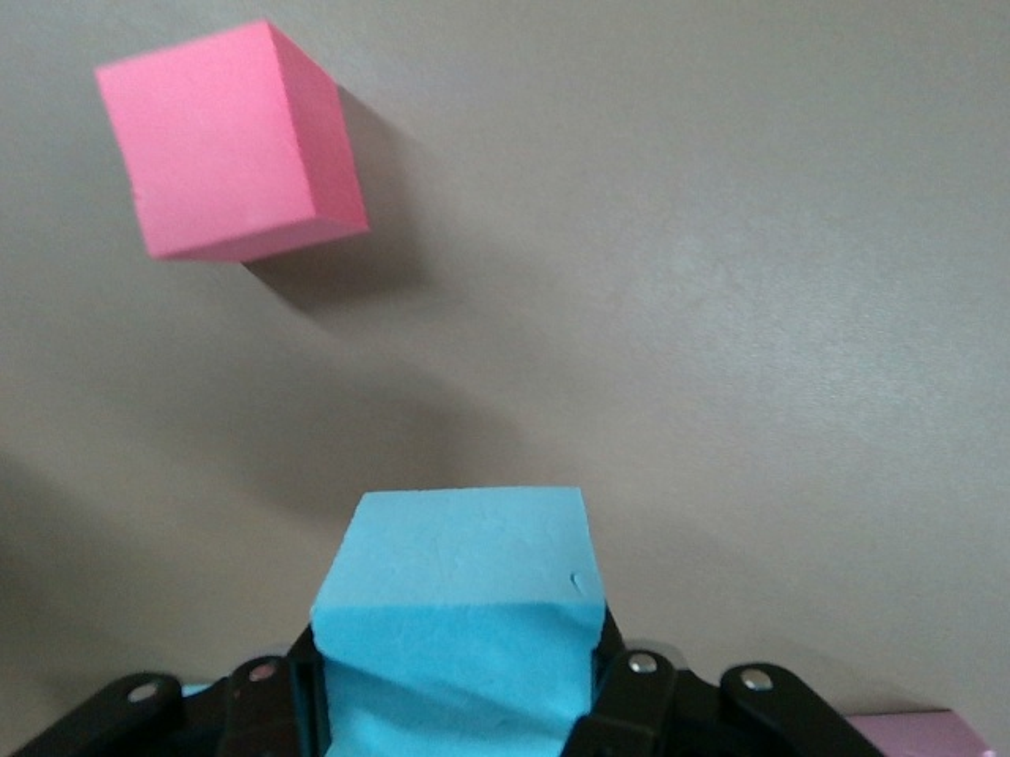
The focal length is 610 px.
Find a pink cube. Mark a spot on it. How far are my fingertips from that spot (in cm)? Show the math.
Where the fingertips would meet: pixel (468, 603), depth ≈ 16.4 cm
Pink cube: pixel (229, 130), depth ≈ 18.8 cm
Ahead = object depth - fingertip depth = 18.8 - 16.4 = 2.4 cm
Right of the fingertips ≈ -7.6 cm
Down from the fingertips ≈ -13.8 cm
Total distance = √(ahead² + right² + down²) = √(2.4² + (-7.6)² + (-13.8)²) = 15.9 cm
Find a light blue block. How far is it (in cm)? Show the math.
Position in the image: (458, 611)
Edges: (313, 622), (602, 622)
Span in the image = 602 - 313 = 289 px
True span ≈ 5.8 cm
Depth = focal length × true span / span in the image = 610 × 5.8 / 289 = 12.2 cm
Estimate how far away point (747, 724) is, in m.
0.10
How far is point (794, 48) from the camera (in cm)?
22.5
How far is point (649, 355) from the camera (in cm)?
24.8
